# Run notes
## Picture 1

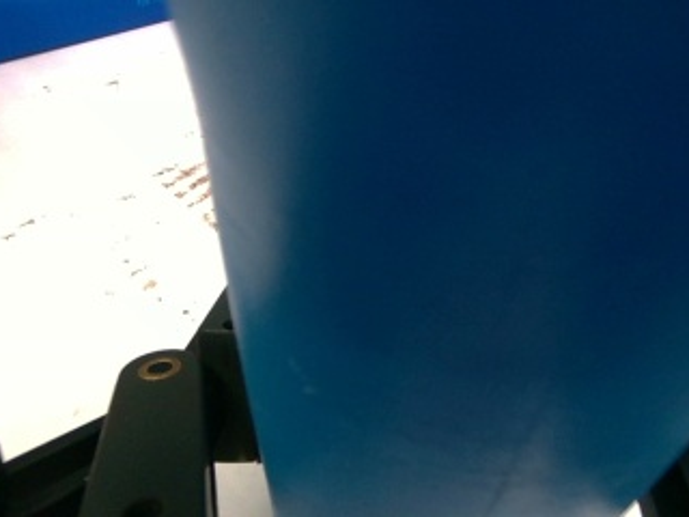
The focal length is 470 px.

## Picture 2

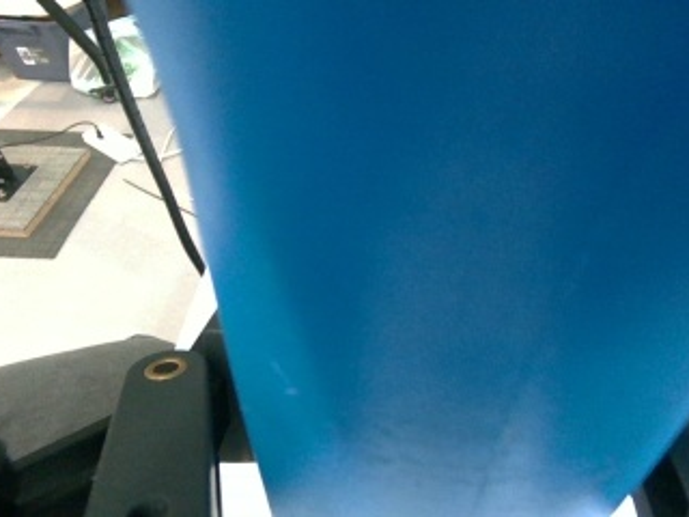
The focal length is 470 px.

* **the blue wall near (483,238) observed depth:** 4.4 cm.
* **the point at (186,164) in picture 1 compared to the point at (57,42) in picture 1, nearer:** The point at (186,164) in picture 1.
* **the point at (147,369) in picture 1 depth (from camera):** 7.8 cm.
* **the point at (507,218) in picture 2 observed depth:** 4.3 cm.
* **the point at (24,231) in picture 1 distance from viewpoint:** 21.9 cm.
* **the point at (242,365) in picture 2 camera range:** 6.5 cm.
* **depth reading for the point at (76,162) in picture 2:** 154.3 cm.
